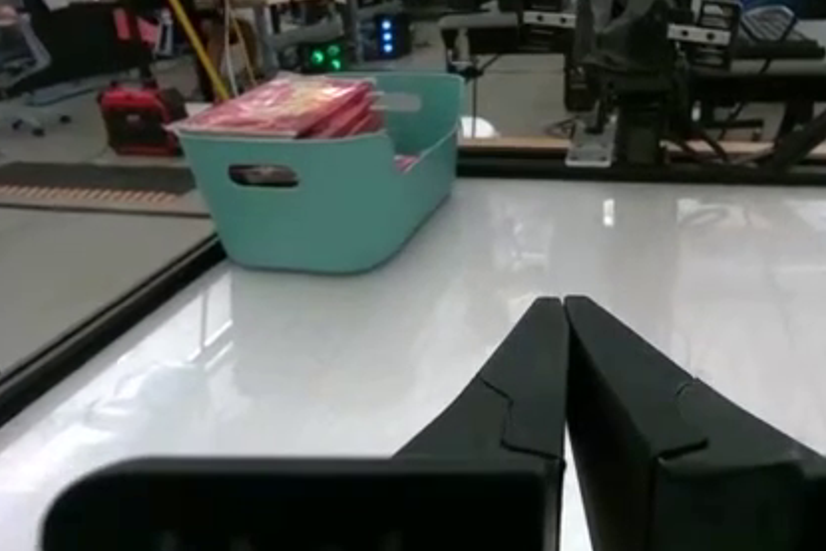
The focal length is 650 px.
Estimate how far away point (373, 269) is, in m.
0.542
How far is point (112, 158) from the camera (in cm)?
388.5
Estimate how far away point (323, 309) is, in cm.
48.5
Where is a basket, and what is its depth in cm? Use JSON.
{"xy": [325, 219], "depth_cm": 50.0}
